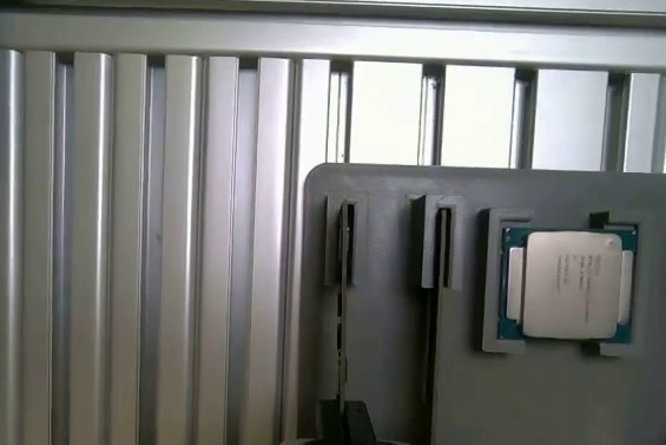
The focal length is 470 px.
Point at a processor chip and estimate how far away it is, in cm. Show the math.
Position in the image: (572, 267)
Edge pixels: (569, 338), (573, 231)
Apparent span = √((573 - 569)² + (338 - 231)²) = 107 px
Physical span ≈ 4.1 cm
Depth = focal length × physical span / apparent span = 470 × 4.1 / 107 = 18.0 cm
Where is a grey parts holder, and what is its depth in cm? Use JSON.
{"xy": [582, 418], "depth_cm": 19.5}
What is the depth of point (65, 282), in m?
0.207
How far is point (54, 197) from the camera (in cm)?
20.4
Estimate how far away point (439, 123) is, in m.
0.201
